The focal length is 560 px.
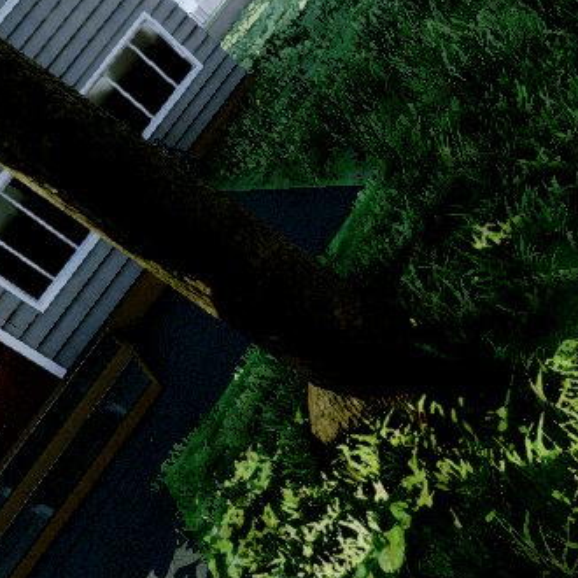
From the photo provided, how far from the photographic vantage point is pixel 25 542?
17.9 feet

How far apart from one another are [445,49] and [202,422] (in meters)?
4.00

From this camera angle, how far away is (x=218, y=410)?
450 centimetres

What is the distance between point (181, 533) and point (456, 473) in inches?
80.1

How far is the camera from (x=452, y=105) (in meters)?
4.36

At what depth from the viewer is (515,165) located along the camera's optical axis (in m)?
3.75

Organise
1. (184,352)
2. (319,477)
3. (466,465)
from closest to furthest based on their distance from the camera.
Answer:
1. (466,465)
2. (319,477)
3. (184,352)

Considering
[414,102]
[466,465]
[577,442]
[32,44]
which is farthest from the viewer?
[32,44]

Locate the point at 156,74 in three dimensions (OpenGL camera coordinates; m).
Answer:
(-2.45, 3.94, -9.92)

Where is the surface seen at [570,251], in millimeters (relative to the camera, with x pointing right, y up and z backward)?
(1414, 200, -3041)

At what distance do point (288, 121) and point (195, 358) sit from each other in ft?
13.7

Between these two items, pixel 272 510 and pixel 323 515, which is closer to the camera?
pixel 323 515

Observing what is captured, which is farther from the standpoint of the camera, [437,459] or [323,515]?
[323,515]

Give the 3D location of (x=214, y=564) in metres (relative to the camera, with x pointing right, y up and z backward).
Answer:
(-0.47, -1.68, -3.45)

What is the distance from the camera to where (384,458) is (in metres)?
2.95

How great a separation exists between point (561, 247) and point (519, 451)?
112 centimetres

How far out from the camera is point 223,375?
4844 millimetres

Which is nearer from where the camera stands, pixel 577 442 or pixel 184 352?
pixel 577 442

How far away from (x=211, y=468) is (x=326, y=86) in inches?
211

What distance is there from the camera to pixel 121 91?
968 centimetres

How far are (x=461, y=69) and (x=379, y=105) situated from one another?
1.02m

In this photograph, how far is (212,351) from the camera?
5.30 metres

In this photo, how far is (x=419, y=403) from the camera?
9.39ft
